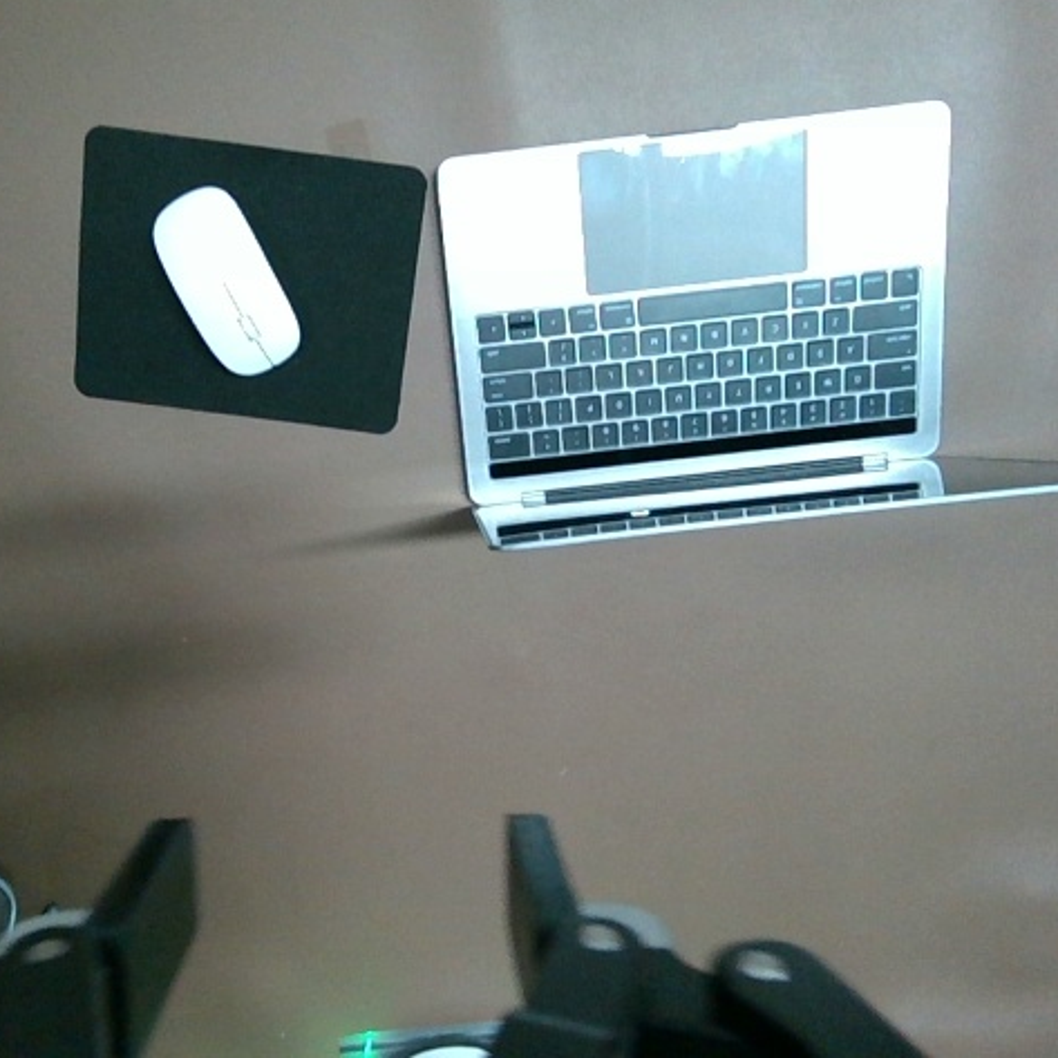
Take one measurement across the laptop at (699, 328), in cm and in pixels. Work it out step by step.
Real span ~ 30.3 cm
Edges: (454, 357), (943, 300)
Apparent span = sqrt((943 - 454)**2 + (357 - 300)**2) = 492 px
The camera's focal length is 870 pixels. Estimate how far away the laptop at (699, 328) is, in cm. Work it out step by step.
Depth = focal length * real span / apparent span = 870 * 30.3 / 492 = 53.6 cm
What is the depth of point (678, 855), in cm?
62.6
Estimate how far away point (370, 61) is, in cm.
50.2
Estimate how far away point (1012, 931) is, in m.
0.640
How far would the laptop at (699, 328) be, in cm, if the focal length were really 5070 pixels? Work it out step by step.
Depth = focal length * real span / apparent span = 5070 * 30.3 / 492 = 312.2 cm
